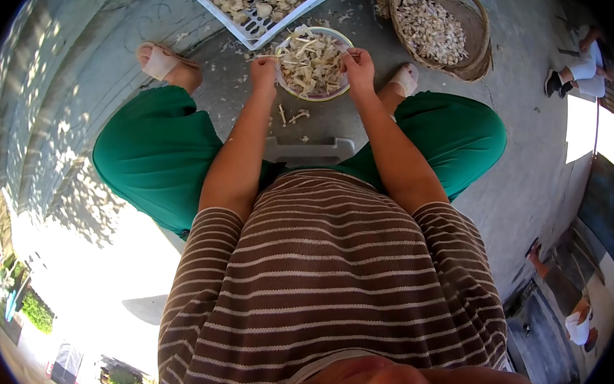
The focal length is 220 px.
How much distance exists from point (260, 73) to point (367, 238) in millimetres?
377

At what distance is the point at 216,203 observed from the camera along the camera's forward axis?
1.009 ft

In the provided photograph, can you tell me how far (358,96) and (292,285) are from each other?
357 mm

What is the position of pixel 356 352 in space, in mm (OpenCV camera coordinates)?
(42, 136, 147)

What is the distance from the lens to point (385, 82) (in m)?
0.684

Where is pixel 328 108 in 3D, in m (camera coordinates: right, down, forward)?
(0.079, -0.304, 0.759)

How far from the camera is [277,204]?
269 millimetres

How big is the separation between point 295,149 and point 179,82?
421 mm

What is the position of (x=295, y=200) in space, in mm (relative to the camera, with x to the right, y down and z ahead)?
(-14, 10, 279)

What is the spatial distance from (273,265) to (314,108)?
0.662 metres

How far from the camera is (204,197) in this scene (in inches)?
12.21

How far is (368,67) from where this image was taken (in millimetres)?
388

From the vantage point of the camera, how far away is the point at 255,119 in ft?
1.195

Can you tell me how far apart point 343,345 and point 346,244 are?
10.5 cm

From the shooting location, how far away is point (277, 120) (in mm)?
734

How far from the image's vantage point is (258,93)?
377mm

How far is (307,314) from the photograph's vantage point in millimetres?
169

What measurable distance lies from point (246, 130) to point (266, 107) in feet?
0.231
